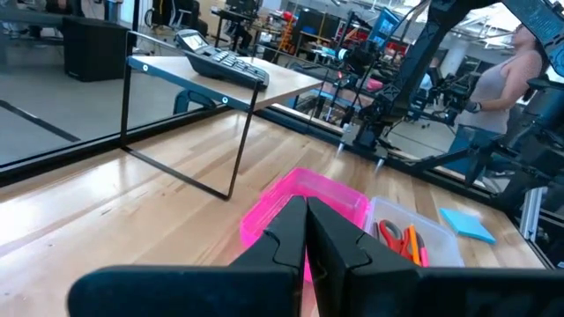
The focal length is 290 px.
Prompt: What distance is the spot at (141, 284) from the camera at?
Response: 3.4 centimetres

Prompt: Please tell me the depth of the spot at (83, 91) as seen from the camera.
Response: 248.3 centimetres

Prompt: Is the spot at (103, 50) or the spot at (115, 232) the nearer one?
Response: the spot at (115, 232)

Prompt: For this image, determine the depth of the spot at (207, 300).
Response: 3.5 centimetres

Prompt: Guess how far the spot at (348, 169) is from the lens.
Response: 65.7 centimetres

Prompt: Tell me how far it is between the spot at (207, 300) and the spot at (103, 50).
Response: 339.3 centimetres

Prompt: So how far away from us is the spot at (382, 201) in this picture?
Response: 47.2 centimetres

Prompt: Judging from the image, how far is the spot at (83, 91) from the spot at (141, 284)?
Response: 307.5 centimetres

